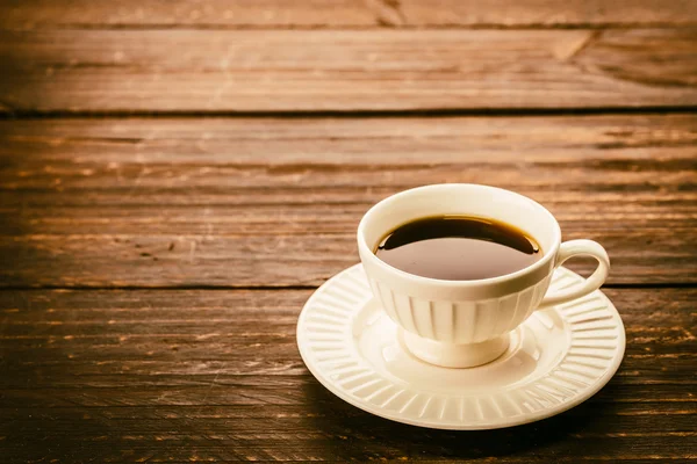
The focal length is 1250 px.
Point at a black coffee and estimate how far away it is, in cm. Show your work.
Location: (458, 248)
Edge pixels: (378, 247), (540, 249)
Size in pixels = √((540 − 378)² + (249 − 247)²) = 162 px
Physical size ≈ 7.8 cm
Distance from the camera = focal length × physical size ÷ size in pixels = 1250 × 7.8 ÷ 162 = 60.2 cm
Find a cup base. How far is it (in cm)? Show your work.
Location: (455, 350)
Edge pixels: (407, 347), (504, 352)
Size in pixels = √((504 − 407)² + (352 − 347)²) = 97 px
Physical size ≈ 4.5 cm
Distance from the camera = focal length × physical size ÷ size in pixels = 1250 × 4.5 ÷ 97 = 58.0 cm
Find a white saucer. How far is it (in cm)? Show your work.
Location: (460, 394)
Edge pixels: (300, 353), (618, 367)
Size in pixels = √((618 − 300)² + (367 − 353)²) = 318 px
Physical size ≈ 14.4 cm
Distance from the camera = focal length × physical size ÷ size in pixels = 1250 × 14.4 ÷ 318 = 56.6 cm
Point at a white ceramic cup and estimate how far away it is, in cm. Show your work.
Location: (469, 302)
Edge pixels: (369, 281), (609, 267)
Size in pixels = √((609 − 369)² + (281 − 267)²) = 240 px
Physical size ≈ 10.7 cm
Distance from the camera = focal length × physical size ÷ size in pixels = 1250 × 10.7 ÷ 240 = 55.7 cm
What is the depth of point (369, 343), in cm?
59.1
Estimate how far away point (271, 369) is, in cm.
59.0
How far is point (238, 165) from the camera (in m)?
0.788
